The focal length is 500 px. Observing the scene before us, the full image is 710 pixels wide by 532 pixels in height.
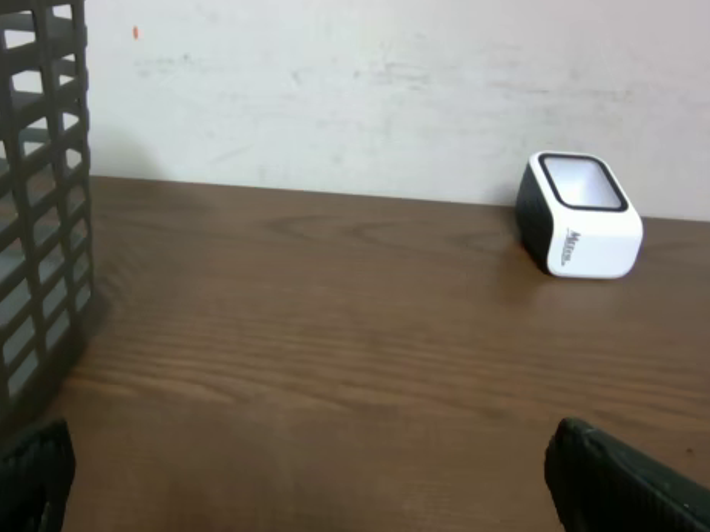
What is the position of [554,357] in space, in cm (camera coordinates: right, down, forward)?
(15.1, 7.1, 39.6)

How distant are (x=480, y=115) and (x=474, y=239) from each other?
14.5cm

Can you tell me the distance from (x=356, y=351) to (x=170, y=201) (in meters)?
0.314

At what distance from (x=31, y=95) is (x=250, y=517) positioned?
0.235 metres

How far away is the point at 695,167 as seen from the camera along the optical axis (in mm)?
631

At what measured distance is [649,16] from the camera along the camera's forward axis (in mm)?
537

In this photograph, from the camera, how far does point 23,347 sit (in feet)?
0.781

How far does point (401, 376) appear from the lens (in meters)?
0.358

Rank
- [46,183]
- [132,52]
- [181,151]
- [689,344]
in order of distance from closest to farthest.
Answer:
[46,183], [689,344], [132,52], [181,151]

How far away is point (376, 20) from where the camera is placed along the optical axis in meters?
0.518

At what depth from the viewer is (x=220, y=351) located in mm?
356

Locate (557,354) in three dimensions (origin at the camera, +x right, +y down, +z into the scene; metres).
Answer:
(0.154, 0.069, 0.398)

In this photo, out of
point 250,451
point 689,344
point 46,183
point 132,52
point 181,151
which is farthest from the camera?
point 181,151

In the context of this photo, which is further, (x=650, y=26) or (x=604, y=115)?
(x=604, y=115)

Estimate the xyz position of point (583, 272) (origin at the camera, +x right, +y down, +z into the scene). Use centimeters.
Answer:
(21.6, 0.6, 49.7)

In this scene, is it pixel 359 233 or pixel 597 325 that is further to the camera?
pixel 359 233

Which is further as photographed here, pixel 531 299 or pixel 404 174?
pixel 404 174

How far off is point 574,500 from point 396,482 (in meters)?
0.211

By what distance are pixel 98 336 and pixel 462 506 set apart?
0.272 meters

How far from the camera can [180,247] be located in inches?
18.64

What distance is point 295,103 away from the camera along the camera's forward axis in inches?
21.91

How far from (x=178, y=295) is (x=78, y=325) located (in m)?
0.102

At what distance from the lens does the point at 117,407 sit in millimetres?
300
